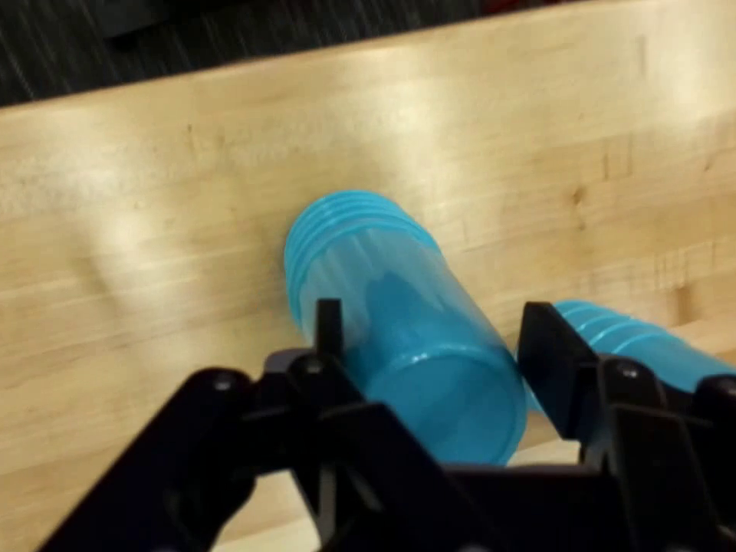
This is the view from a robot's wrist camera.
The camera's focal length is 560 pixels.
### In this picture, how far from the camera is point (x=702, y=487)?
A: 5 in
B: 3 in
B: 3 in

### In this picture, how far from the camera is point (x=157, y=312)?
A: 21 in
B: 12 in
B: 12 in

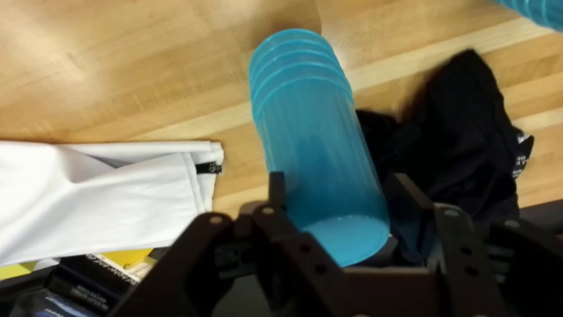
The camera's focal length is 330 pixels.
### In this picture, how far from the camera is point (x=367, y=69)?
A: 13 in
B: 7 in
A: 13 in

### In this picture, how far from the camera is point (x=394, y=217)?
A: 4 in
B: 6 in
C: 3 in
D: 2 in
B: 6 in

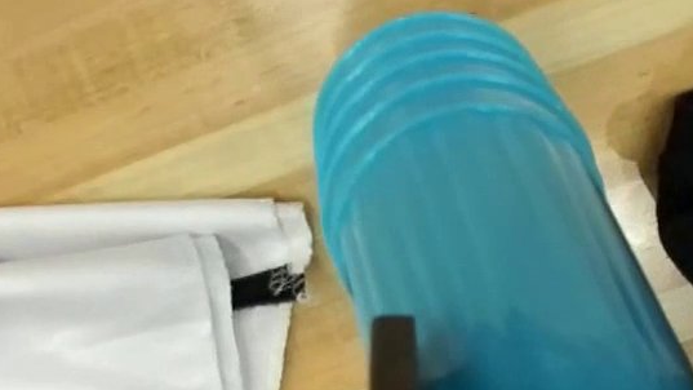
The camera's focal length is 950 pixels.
### In this picture, how far from the camera is point (x=381, y=155)?
A: 14 in
B: 8 in
B: 8 in

### In this picture, how far from the camera is point (x=48, y=122)?
A: 67 in
B: 31 in
C: 15 in
C: 15 in

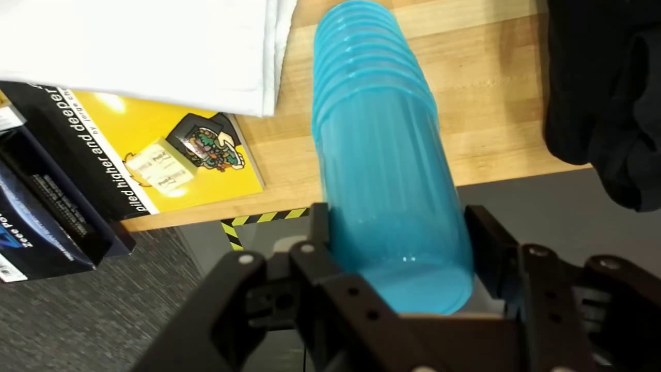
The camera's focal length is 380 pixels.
### In this picture, how far from the camera is point (x=394, y=208)?
A: 6 in
B: 3 in
A: 6 in

### In this picture, how far from the camera is point (x=137, y=78)?
A: 26 in
B: 6 in
C: 3 in
D: 13 in
D: 13 in

